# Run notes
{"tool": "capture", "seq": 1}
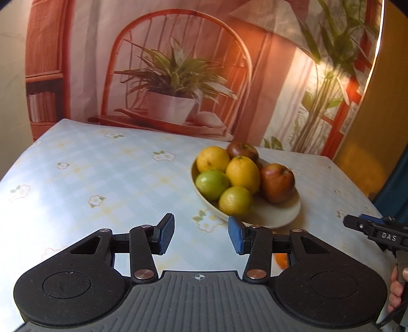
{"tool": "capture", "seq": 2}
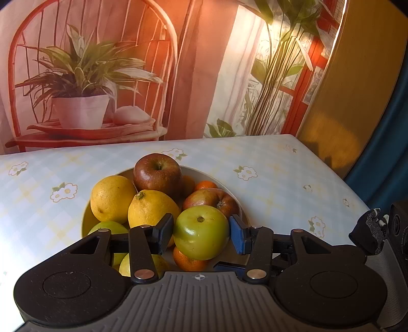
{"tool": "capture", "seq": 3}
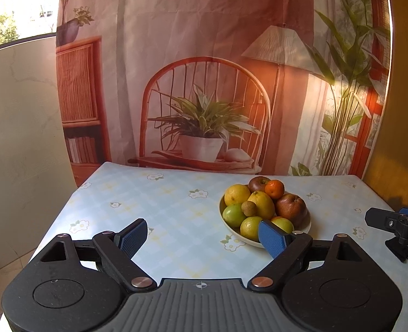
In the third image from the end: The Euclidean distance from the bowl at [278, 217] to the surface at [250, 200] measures six centimetres.
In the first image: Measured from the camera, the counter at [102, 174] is twenty-five centimetres away.
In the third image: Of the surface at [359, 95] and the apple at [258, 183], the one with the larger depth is the surface at [359, 95].
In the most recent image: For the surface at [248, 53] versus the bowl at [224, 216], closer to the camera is the bowl at [224, 216].
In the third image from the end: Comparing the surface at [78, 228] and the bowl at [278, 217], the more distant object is the bowl at [278, 217].
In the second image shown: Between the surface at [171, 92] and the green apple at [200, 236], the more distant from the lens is the surface at [171, 92].
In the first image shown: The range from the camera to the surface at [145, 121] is fifty-one centimetres.
